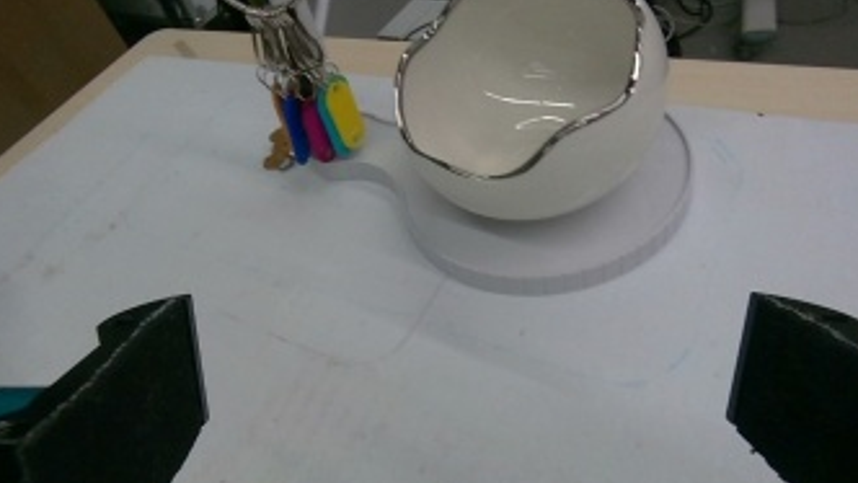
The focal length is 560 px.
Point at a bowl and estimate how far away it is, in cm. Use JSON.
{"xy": [533, 73], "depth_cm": 32.2}
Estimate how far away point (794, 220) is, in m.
0.28
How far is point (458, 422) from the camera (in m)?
0.26
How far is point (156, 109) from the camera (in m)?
0.53
